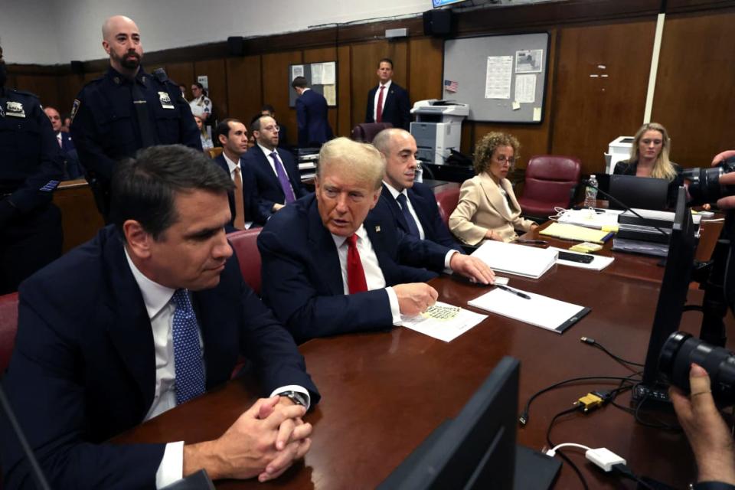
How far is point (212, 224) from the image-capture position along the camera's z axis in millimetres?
1083

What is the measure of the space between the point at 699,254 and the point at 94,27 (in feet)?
38.7

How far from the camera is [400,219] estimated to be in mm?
2488

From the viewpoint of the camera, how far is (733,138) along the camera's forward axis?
440cm

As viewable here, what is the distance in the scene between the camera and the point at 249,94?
8.10 meters

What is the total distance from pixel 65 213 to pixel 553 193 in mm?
4327

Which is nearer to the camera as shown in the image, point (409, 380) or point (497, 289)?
point (409, 380)

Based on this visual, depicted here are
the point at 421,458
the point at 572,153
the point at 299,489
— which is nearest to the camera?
the point at 421,458

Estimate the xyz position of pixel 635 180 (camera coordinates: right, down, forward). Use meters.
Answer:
(1.50, -0.36, 2.79)

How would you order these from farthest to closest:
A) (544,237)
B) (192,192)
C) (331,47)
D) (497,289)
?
1. (331,47)
2. (544,237)
3. (497,289)
4. (192,192)

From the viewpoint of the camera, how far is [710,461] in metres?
0.79

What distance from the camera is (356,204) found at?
1.64 metres

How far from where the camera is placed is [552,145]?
534 cm

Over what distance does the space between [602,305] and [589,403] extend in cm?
64

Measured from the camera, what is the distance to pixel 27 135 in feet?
8.60

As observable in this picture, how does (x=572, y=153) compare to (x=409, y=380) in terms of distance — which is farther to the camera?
(x=572, y=153)

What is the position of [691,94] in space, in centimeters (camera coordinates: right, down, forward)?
(293, -136, 450)

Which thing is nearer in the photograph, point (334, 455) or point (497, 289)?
point (334, 455)

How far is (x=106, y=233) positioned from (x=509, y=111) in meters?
5.10

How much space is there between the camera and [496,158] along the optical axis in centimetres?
307

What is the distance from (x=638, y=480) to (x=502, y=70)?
5.27 m

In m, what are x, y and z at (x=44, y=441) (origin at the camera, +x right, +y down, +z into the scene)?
(-0.57, 0.35, 0.88)

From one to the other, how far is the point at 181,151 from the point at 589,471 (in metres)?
1.03
